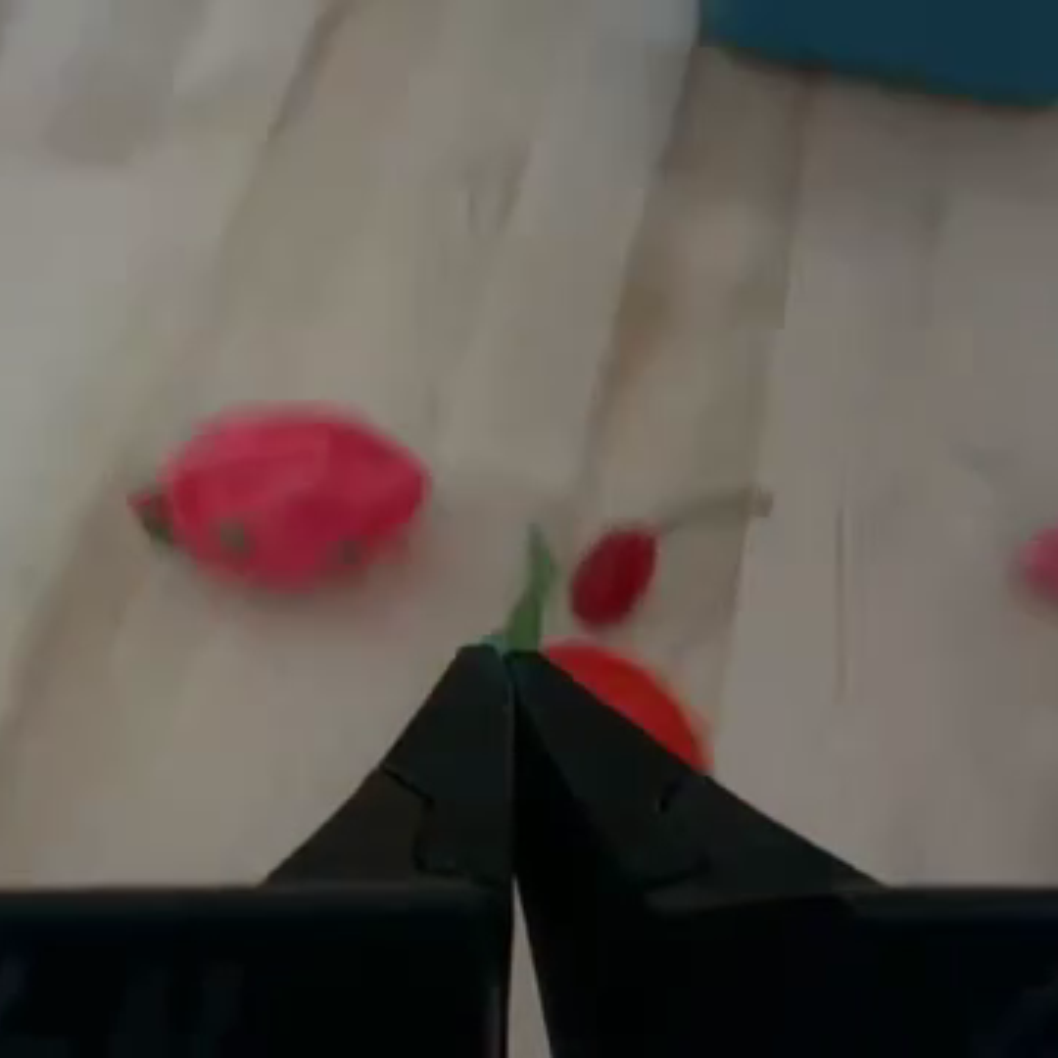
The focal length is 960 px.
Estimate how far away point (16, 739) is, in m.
0.257
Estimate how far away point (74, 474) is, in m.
0.290
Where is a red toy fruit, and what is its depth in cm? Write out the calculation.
Location: (286, 495)
Edges: (207, 424), (356, 566)
Span in the image = sqrt((356 - 207)**2 + (566 - 424)**2) = 206 px
Actual span ~ 5.4 cm
Depth = focal length * actual span / span in the image = 960 * 5.4 / 206 = 25.2 cm
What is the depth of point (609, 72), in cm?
35.1
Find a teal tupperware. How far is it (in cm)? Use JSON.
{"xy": [985, 48], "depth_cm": 31.5}
